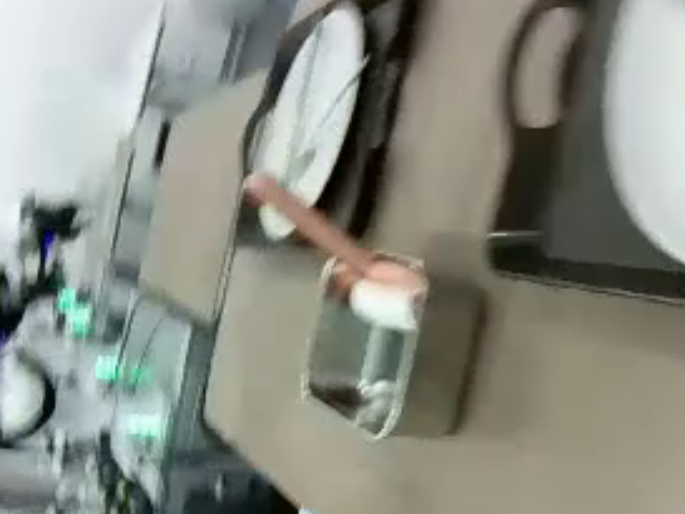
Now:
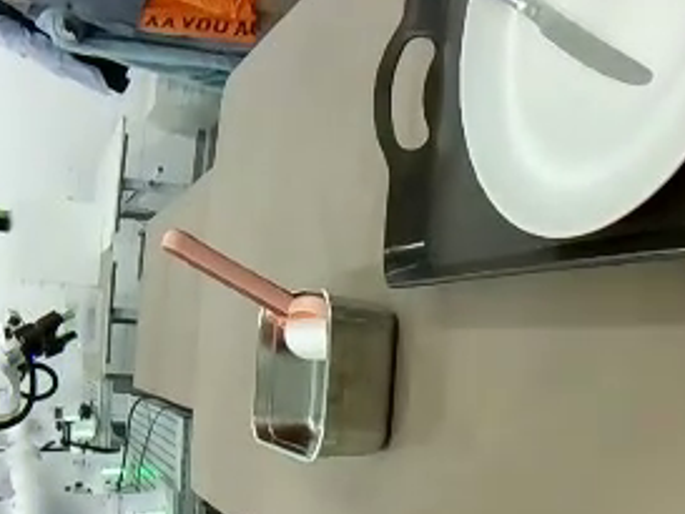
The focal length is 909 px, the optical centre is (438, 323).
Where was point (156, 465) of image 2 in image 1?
[155, 370]
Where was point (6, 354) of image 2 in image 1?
[16, 243]
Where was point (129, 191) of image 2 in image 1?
[158, 79]
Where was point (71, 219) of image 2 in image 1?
[93, 101]
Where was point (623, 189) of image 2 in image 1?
out of view
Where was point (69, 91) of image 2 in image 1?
out of view
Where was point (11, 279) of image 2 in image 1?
[25, 151]
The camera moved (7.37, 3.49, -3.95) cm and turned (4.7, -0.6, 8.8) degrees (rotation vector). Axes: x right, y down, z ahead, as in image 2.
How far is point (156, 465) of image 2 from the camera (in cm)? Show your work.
Match in image 1: (155, 370)
Lens distortion: too large to triangulate
Depth by eye ≈ 242.4 cm
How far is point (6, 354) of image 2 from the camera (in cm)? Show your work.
Match in image 1: (16, 243)
Lens distortion: too large to triangulate
Depth by eye ≈ 215.3 cm
